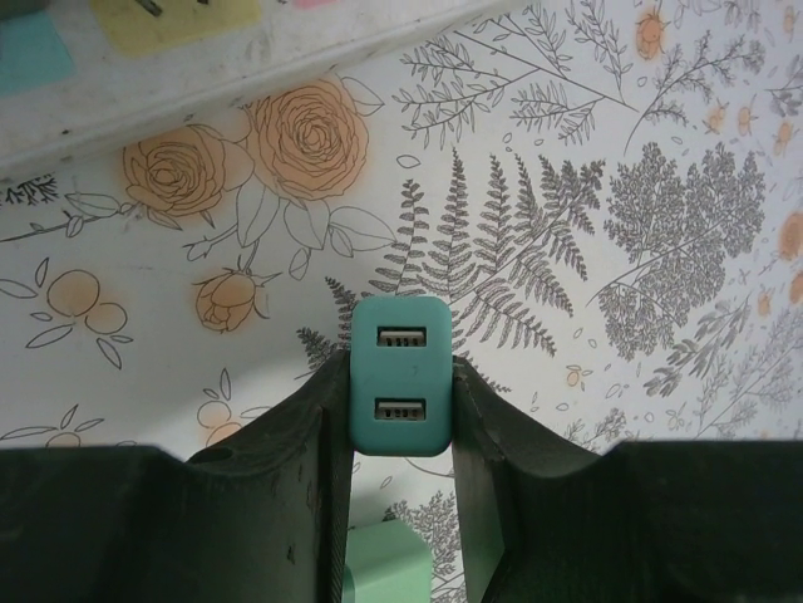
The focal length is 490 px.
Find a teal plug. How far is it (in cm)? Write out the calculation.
Position in the image: (399, 408)
Opposite edges: (400, 297), (400, 455)
Apparent span = 455 - 297 = 158 px
True span ≈ 4.1 cm
Distance = focal length × true span / apparent span = 490 × 4.1 / 158 = 12.7 cm
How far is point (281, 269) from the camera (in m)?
0.155
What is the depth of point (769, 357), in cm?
32.6
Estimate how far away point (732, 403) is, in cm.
30.9
